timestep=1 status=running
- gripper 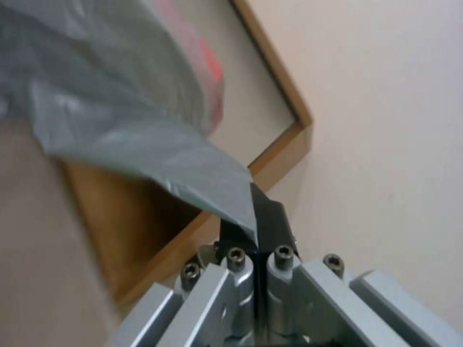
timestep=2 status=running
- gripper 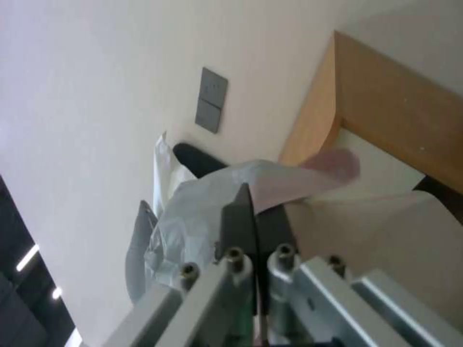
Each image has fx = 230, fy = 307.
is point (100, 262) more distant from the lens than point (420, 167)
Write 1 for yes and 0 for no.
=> 1
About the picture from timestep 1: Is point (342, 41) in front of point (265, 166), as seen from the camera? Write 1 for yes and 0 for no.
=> 0
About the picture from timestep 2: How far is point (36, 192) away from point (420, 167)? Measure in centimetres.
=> approx. 206cm
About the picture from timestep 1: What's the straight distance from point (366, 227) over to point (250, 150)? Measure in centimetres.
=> approx. 42cm
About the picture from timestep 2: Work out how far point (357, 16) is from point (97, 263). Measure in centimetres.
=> approx. 199cm
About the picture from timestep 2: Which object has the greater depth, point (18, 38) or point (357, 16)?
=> point (18, 38)
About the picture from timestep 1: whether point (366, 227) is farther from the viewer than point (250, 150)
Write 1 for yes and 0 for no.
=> 1
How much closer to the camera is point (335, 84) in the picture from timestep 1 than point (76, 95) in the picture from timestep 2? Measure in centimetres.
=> 42cm
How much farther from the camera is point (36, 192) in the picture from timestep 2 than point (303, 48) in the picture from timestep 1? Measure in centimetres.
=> 97cm
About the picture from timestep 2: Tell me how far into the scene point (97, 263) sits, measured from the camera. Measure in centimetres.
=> approx. 180cm
